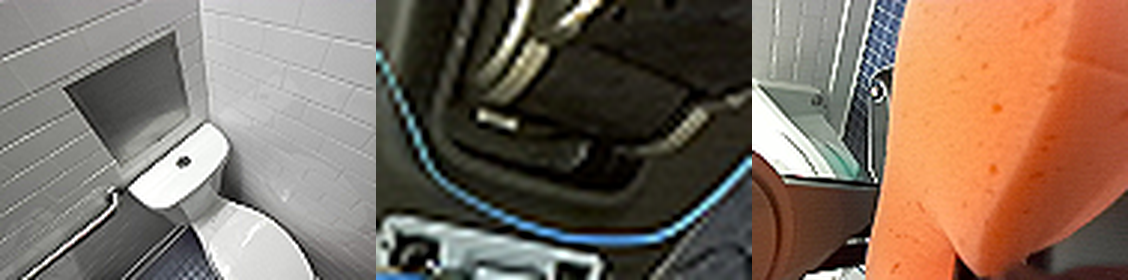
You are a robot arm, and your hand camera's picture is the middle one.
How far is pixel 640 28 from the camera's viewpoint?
0.36 m

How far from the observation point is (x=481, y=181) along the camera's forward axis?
0.46m

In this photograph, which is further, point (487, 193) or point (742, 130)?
point (742, 130)

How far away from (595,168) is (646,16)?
232 millimetres

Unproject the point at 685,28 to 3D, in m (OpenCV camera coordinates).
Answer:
(0.067, -0.062, 0.362)

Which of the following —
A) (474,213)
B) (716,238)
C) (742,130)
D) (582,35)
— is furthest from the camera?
(716,238)

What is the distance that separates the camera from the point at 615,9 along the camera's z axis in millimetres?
355

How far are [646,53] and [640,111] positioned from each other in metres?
0.06

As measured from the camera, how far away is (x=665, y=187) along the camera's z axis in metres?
0.58

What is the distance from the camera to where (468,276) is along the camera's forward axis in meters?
0.44

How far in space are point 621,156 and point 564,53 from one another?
0.590ft

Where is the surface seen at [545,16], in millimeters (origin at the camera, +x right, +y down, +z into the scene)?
(-14, -76, 373)

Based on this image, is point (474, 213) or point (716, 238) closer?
point (474, 213)

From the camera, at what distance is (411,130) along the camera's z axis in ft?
1.29

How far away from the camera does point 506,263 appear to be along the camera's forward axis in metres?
0.48

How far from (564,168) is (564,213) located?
6.1 centimetres

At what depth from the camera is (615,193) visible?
51.0 centimetres

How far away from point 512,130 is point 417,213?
0.14 metres

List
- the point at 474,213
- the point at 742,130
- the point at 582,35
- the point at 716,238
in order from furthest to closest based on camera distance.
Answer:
the point at 716,238, the point at 742,130, the point at 474,213, the point at 582,35

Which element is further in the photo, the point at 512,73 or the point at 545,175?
the point at 545,175

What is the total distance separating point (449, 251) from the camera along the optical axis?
0.44m

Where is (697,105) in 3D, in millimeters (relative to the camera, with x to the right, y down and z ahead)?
(95, -24, 458)

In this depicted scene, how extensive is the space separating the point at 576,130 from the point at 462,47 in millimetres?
114
